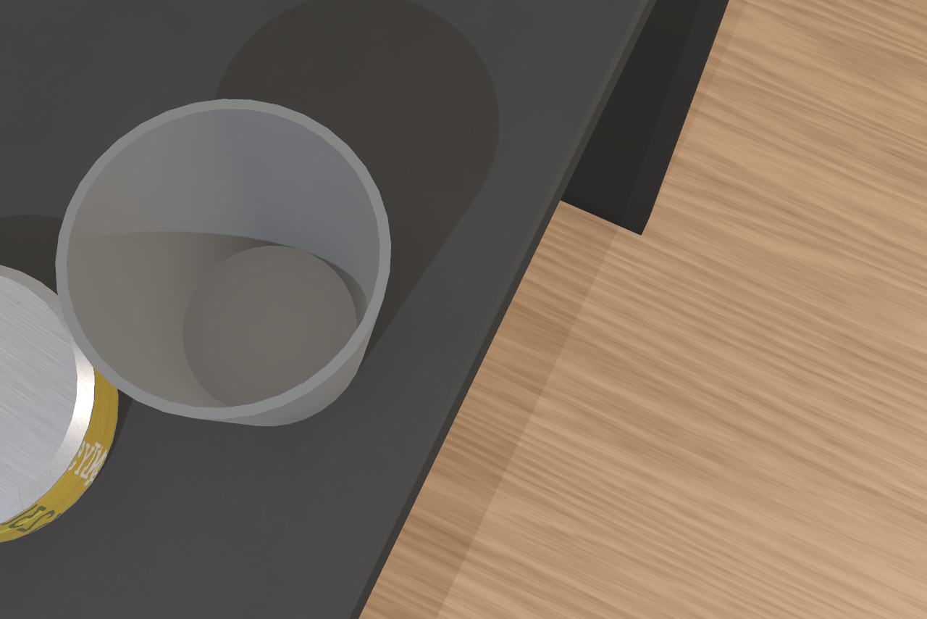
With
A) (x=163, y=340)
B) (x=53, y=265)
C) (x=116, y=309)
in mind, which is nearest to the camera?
(x=116, y=309)

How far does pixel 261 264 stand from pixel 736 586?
2.784ft

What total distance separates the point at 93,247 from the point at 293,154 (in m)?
0.062

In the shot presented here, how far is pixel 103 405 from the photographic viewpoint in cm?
40.4

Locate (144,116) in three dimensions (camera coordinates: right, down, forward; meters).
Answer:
(-0.111, -0.067, 0.452)

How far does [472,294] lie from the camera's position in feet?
1.422

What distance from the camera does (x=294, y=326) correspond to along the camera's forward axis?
42.7 cm

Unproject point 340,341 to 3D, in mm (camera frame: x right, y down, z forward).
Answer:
(-40, 11, 426)

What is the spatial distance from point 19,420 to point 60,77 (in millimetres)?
133

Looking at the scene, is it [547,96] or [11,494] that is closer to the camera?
[11,494]

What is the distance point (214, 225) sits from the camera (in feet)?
1.360

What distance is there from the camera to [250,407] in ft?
1.113

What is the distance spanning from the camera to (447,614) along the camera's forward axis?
3.849 feet

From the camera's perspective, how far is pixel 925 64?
51.61 inches

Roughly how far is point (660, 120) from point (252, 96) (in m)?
0.615

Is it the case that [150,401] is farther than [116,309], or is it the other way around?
[116,309]

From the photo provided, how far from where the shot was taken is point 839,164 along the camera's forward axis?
50.53 inches

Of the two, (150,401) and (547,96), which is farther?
(547,96)

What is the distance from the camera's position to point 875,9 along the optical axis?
52.30 inches

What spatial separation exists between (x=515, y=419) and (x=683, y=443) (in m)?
0.157

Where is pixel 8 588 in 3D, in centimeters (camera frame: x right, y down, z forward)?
(-14.3, 8.8, 41.0)

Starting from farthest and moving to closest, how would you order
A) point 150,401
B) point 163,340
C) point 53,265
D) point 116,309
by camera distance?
point 53,265 > point 163,340 > point 116,309 > point 150,401

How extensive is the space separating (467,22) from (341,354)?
0.546ft
